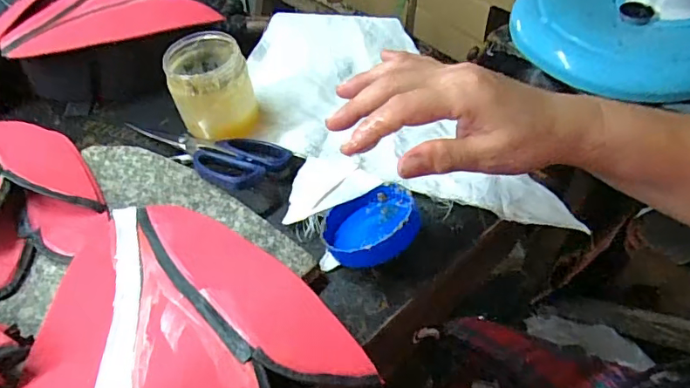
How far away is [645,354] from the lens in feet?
2.976

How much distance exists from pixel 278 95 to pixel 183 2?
5.84 inches

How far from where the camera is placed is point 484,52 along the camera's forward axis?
755mm

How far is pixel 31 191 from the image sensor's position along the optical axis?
39.7 centimetres

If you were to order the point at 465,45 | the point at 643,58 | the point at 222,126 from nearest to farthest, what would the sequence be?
the point at 222,126 → the point at 643,58 → the point at 465,45

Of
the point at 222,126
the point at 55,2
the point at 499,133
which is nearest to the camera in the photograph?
the point at 499,133

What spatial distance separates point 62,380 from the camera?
0.307 meters

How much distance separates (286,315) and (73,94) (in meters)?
0.377

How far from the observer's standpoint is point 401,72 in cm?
31.5

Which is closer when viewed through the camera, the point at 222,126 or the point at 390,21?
the point at 222,126

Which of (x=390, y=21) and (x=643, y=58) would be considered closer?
(x=390, y=21)

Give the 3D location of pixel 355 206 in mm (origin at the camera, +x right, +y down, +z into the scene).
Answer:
(8, 10, 413)

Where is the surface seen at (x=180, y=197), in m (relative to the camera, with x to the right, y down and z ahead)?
(-0.141, 0.003, 0.420)

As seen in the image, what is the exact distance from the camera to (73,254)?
37.7 centimetres

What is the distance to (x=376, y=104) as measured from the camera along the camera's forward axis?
316 millimetres

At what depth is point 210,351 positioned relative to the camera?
324mm

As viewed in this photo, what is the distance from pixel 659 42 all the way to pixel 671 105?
8.1 cm

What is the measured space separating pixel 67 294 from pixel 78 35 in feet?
0.980

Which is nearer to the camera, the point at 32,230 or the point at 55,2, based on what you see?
the point at 32,230

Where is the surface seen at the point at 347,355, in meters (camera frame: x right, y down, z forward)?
(0.001, 0.106, 0.332)

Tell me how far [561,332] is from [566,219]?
25.51 inches

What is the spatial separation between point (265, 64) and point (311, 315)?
33.4 cm

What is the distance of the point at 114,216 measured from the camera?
39.9 centimetres
